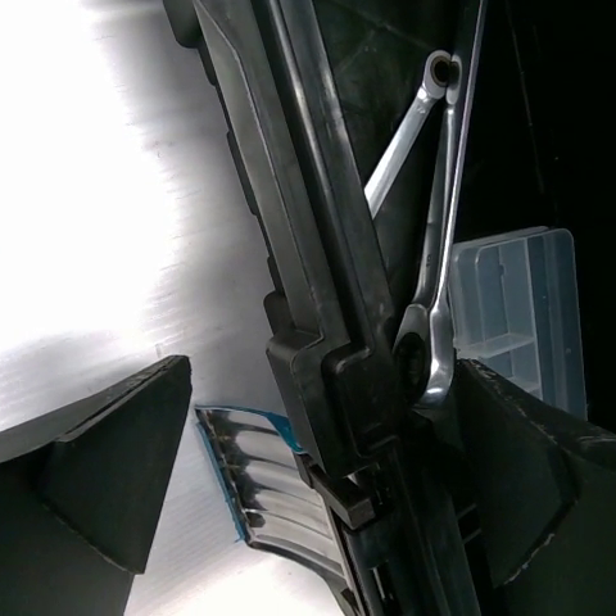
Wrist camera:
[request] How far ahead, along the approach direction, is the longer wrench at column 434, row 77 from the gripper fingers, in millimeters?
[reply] 142
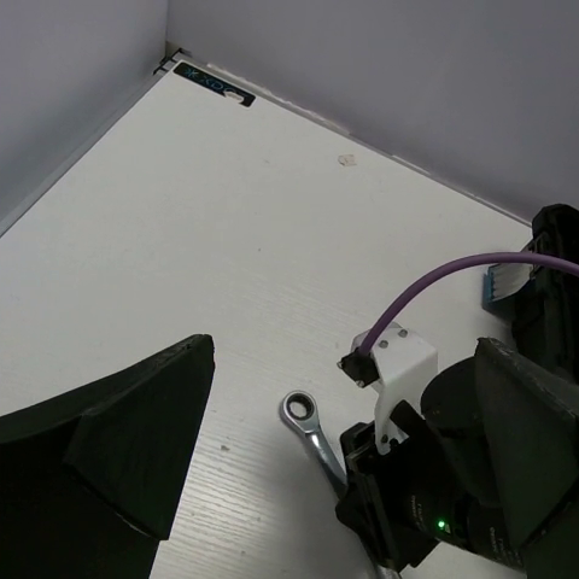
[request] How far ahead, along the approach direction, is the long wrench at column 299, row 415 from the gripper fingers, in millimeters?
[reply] 105
